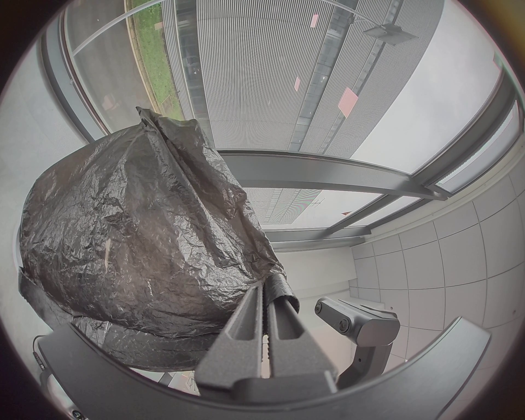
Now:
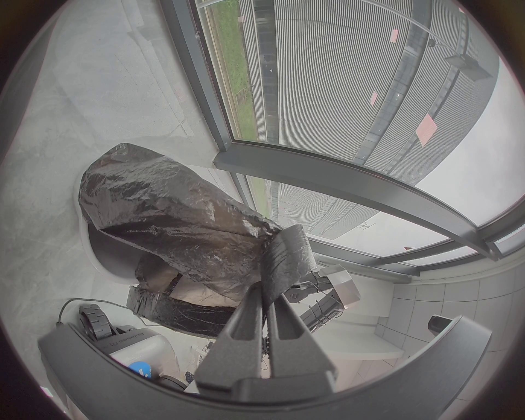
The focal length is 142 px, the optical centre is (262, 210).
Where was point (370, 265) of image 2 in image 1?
[320, 238]
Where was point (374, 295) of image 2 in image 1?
[336, 263]
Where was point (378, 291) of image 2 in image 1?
[339, 258]
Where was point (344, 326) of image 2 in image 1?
[319, 299]
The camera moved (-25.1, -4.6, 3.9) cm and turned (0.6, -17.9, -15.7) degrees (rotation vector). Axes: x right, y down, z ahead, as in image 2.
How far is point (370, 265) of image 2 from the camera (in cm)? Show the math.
Same point in image 1: (320, 238)
Lens distortion: too large to triangulate
Estimated depth ≈ 176.1 cm
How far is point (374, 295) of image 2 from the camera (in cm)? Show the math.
Same point in image 1: (336, 263)
Lens distortion: too large to triangulate
Estimated depth ≈ 200.8 cm
